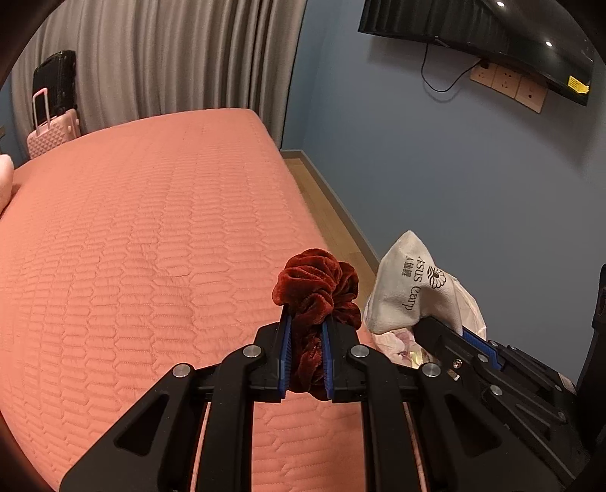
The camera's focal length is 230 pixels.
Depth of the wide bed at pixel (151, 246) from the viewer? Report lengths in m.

0.337

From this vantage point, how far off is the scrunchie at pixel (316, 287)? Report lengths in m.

0.105

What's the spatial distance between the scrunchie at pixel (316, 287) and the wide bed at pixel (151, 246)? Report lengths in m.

0.359

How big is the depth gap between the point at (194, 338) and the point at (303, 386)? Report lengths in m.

0.160

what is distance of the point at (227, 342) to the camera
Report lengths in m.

0.256

